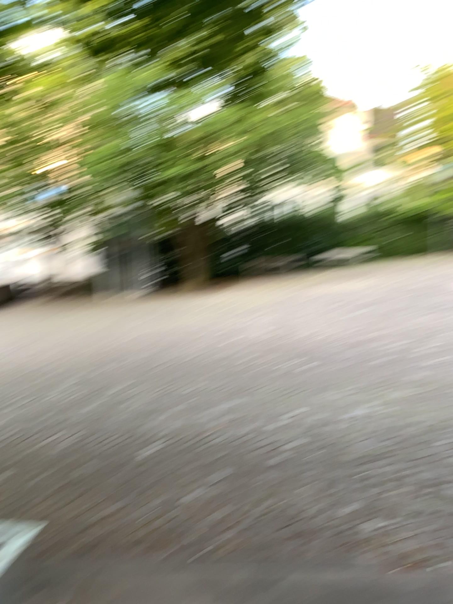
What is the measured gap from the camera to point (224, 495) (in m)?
3.40

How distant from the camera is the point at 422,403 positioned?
4668mm

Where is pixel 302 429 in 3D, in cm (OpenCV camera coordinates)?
(65, 113, 441)

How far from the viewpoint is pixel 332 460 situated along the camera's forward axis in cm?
377

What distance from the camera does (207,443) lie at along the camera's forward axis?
4324mm

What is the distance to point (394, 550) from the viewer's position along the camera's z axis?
2633 mm

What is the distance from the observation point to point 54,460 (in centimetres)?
433

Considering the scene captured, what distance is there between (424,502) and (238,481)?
1.24 metres

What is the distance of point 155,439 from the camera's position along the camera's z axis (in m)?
4.57

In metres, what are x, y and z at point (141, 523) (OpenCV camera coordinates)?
(-0.53, 1.38, 3.11)

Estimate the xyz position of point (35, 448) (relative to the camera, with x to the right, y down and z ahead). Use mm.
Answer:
(-1790, 1380, 4688)

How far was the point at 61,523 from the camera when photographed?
318cm

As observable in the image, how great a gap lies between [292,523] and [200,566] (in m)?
0.67

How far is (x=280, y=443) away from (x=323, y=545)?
4.74 ft

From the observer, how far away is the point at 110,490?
3.62 m
